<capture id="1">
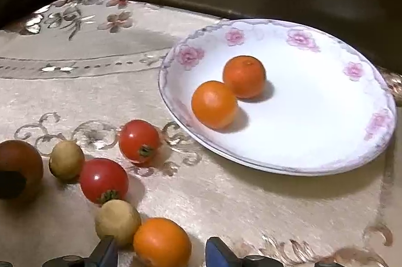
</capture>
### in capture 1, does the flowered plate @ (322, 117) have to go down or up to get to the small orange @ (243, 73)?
up

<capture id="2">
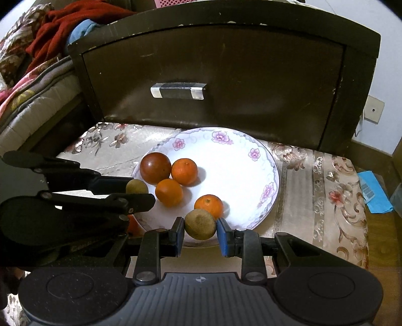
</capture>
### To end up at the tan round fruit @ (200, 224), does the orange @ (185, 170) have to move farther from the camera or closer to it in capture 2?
closer

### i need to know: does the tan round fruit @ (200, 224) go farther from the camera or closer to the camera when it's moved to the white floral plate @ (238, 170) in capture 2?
farther

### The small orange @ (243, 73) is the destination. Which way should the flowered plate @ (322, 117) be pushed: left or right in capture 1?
left

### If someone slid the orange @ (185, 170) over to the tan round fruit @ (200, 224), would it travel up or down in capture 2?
down

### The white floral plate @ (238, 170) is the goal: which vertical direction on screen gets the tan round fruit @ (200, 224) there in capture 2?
up

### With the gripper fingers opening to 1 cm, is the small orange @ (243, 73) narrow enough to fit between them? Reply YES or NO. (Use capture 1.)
NO

